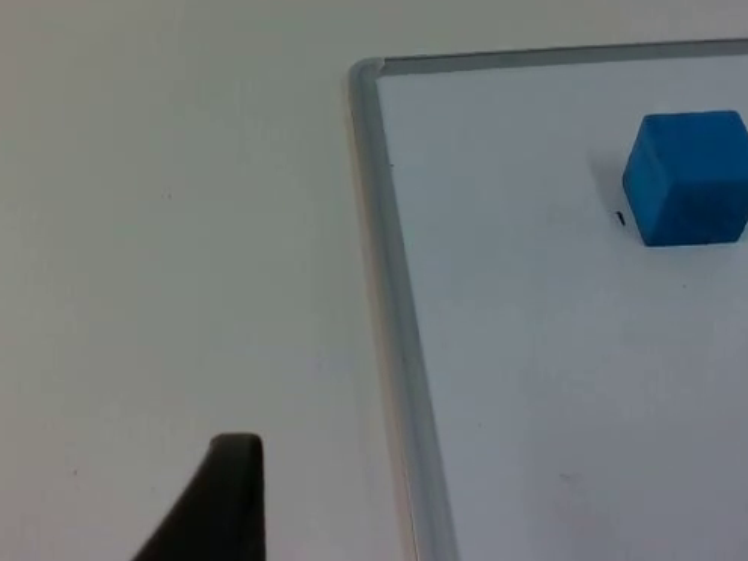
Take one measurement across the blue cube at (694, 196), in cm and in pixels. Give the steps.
True size ≈ 6.8 cm
Endpoints: (690, 114), (697, 244)
Size in pixels = √((697 − 690)² + (244 − 114)²) = 130 px
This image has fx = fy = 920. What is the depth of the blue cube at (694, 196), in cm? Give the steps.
Distance from the camera = focal length × true size ÷ size in pixels = 920 × 6.8 ÷ 130 = 48.1 cm
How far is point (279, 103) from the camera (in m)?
0.587
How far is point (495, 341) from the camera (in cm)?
46.2
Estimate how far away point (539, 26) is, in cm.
62.9
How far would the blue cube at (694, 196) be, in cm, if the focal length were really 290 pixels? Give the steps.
Distance from the camera = focal length × true size ÷ size in pixels = 290 × 6.8 ÷ 130 = 15.2 cm
